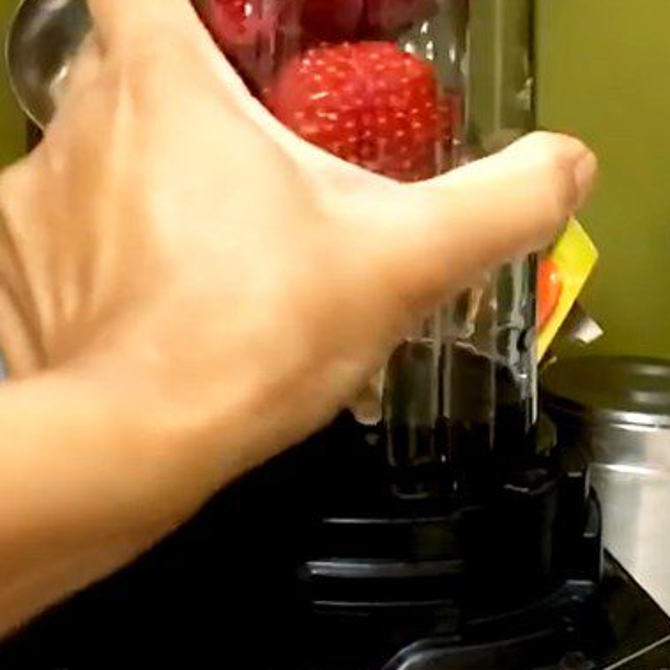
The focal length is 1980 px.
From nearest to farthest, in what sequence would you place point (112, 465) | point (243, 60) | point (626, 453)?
point (112, 465) → point (243, 60) → point (626, 453)

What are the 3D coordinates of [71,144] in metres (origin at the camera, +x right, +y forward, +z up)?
(-0.07, 0.54, 0.05)

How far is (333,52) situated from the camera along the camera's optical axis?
57cm

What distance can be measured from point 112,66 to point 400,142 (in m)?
0.09

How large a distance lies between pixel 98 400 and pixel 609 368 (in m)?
0.47

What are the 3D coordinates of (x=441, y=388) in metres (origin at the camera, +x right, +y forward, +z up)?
(0.03, 0.64, -0.02)

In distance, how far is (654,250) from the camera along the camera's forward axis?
97cm

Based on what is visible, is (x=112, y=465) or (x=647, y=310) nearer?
(x=112, y=465)

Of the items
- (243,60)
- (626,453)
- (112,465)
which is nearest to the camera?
(112,465)

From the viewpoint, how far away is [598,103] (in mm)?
941

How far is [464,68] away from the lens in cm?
64

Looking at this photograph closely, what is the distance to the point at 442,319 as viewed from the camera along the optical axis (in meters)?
0.64

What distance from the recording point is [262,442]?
49 centimetres

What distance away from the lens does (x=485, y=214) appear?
513 mm

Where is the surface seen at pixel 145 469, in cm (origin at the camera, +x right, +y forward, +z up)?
(-5, 48, -3)

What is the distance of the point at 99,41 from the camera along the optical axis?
22.4 inches

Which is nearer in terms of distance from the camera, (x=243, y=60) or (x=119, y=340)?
(x=119, y=340)

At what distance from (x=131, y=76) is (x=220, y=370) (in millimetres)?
96

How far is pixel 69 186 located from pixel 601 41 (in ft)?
1.51

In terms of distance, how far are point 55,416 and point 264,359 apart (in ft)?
0.17

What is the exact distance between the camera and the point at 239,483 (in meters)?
0.59

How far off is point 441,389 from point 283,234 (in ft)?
0.54

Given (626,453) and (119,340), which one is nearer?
(119,340)
